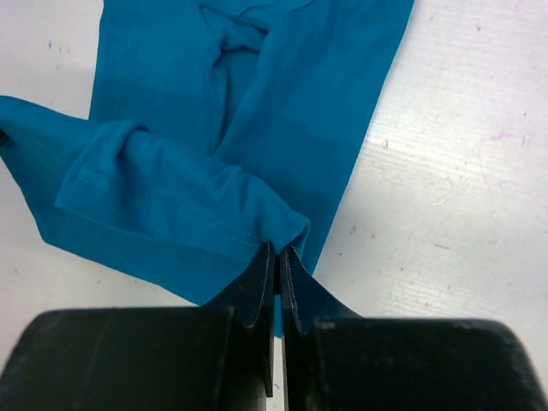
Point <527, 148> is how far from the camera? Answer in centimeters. about 22.0cm
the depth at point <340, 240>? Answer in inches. about 9.8in
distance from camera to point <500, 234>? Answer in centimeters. about 22.9cm
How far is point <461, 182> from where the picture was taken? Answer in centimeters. about 23.0cm
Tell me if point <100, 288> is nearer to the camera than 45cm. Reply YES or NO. YES
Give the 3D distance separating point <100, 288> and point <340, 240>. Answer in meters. about 0.211m
